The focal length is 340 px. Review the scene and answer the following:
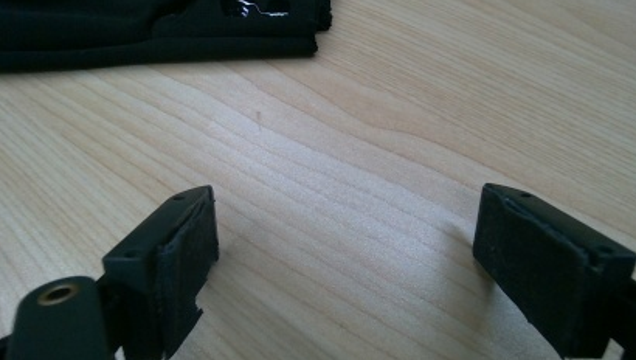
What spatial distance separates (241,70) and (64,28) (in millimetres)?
71

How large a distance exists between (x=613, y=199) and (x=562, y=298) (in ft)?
0.25

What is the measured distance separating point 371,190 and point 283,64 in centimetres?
6.8

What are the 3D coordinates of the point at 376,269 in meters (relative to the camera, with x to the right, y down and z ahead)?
(0.017, 0.027, 0.100)

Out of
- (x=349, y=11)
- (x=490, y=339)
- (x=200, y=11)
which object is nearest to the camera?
(x=490, y=339)

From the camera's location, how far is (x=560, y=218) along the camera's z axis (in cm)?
6.8

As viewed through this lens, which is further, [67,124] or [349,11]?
[349,11]

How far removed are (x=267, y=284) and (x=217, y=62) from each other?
3.77 inches

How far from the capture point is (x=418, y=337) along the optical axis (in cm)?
9.1

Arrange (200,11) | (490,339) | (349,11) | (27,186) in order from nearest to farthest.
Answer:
(490,339) → (27,186) → (200,11) → (349,11)

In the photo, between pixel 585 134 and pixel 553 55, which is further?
pixel 553 55

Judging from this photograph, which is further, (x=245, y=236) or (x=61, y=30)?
(x=61, y=30)

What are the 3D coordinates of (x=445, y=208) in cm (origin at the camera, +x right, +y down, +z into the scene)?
(4.2, 0.9, 11.0)

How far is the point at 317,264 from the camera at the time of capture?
101 millimetres

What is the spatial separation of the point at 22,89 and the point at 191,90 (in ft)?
0.23

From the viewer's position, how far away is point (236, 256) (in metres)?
0.10

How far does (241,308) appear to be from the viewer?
9.5cm

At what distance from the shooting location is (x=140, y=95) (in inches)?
5.25

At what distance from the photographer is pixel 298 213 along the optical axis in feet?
0.36

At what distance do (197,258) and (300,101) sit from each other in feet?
0.26

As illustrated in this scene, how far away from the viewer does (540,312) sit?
0.07m

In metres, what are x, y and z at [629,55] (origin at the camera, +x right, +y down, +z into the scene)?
(0.134, -0.054, 0.146)

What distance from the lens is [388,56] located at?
0.14 metres
